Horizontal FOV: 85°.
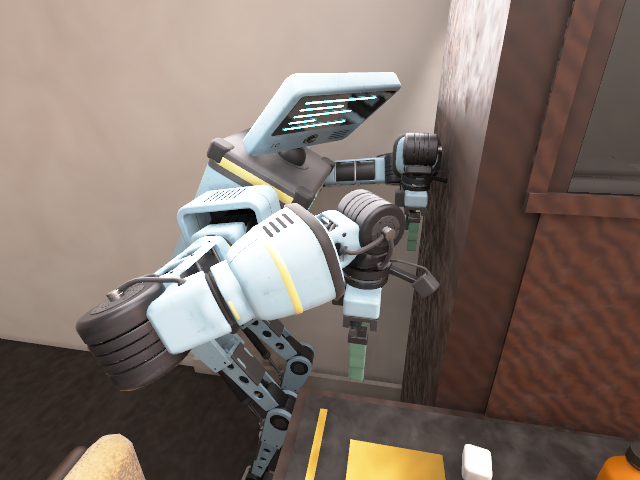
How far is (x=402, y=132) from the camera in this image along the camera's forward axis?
3.905 feet

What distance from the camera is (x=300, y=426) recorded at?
0.712m

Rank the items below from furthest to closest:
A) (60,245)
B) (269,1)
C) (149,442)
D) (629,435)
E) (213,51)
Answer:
(60,245) > (149,442) > (213,51) > (269,1) > (629,435)

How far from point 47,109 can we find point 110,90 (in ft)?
1.026

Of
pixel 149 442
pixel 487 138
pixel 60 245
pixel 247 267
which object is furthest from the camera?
pixel 60 245

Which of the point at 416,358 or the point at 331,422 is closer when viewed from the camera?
the point at 331,422

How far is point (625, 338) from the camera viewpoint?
0.607 meters

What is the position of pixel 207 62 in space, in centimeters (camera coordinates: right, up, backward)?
(-38.7, 61.0, -121.1)

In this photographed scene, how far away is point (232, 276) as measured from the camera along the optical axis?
1.255 feet

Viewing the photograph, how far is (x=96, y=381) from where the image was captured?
5.910ft

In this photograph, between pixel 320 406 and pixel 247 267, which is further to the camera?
pixel 320 406

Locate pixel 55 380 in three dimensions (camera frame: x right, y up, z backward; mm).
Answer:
(-1357, -721, -1809)

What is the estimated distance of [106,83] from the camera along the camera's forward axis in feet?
4.299

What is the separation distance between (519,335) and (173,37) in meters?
1.339

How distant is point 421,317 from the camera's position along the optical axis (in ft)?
3.580

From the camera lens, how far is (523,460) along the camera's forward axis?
64.6cm

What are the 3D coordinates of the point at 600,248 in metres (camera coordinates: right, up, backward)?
(0.438, -0.013, -0.550)

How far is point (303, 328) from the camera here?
5.362 feet

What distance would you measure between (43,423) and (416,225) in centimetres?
187.4

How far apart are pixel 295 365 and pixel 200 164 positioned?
0.847 metres

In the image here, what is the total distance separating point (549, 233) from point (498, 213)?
0.083 metres

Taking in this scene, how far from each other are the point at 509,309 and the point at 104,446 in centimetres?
69.3

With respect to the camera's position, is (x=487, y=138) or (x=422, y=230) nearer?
(x=487, y=138)
